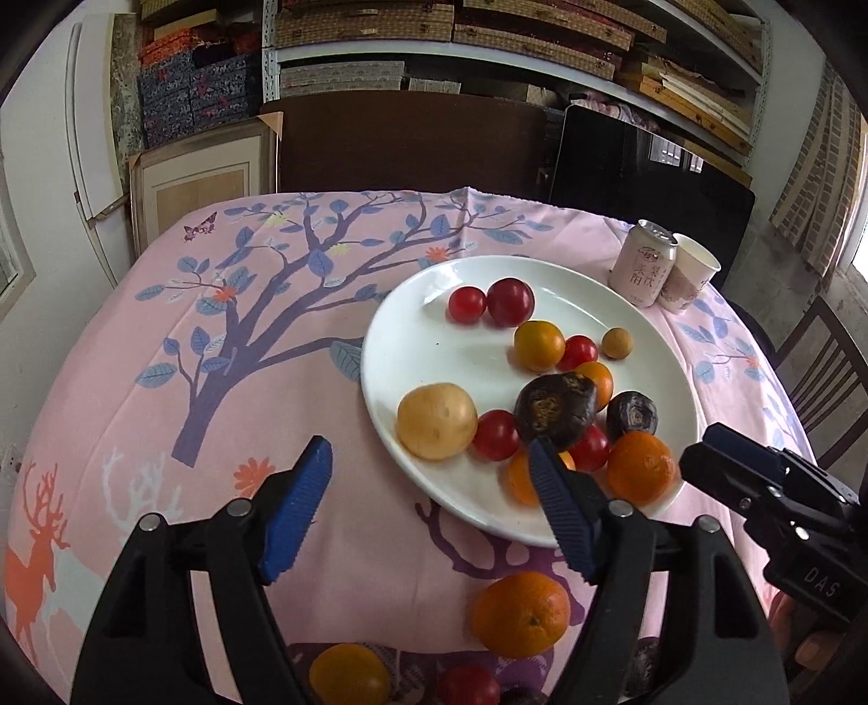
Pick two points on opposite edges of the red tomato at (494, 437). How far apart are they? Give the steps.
Real size ~ 2.9 cm
Endpoints: (487, 411), (501, 460)
Size in pixels = sqrt((501 - 487)**2 + (460 - 411)**2) = 51 px
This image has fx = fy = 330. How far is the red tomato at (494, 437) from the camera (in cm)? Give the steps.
Depth = focal length * real size / size in pixels = 330 * 2.9 / 51 = 18.8 cm
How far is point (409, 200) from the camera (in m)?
0.433
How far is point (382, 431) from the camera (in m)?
0.170
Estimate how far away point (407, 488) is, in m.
0.184
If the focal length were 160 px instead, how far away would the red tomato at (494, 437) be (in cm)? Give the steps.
Depth = focal length * real size / size in pixels = 160 * 2.9 / 51 = 9.1 cm
